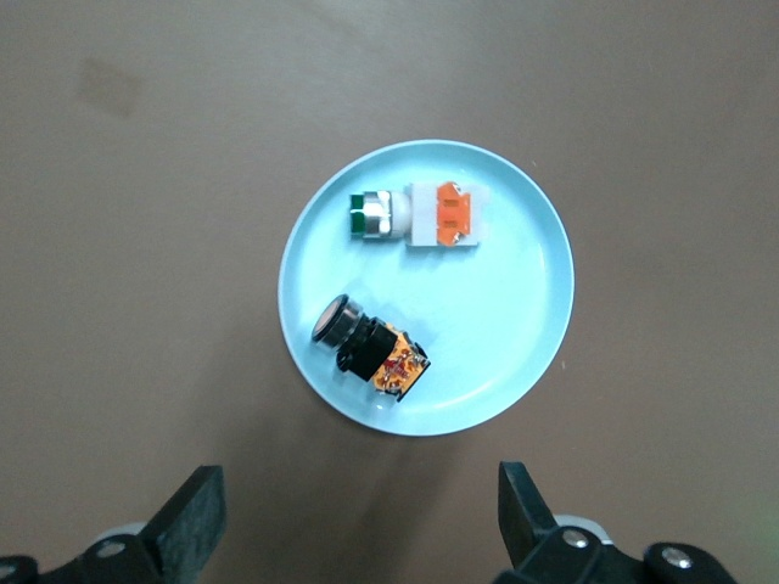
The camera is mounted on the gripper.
will need to grip the light blue plate, how wide is it
Don't use digits. -> Eighteen centimetres
will need to grip the small orange switch, how wide is it
Don't use digits. -> Two centimetres
What is the longest measurement of the small orange switch? Don't use digits. -> Four centimetres
Could you check which is nearer to the camera, the small orange switch or the light blue plate? -> The small orange switch
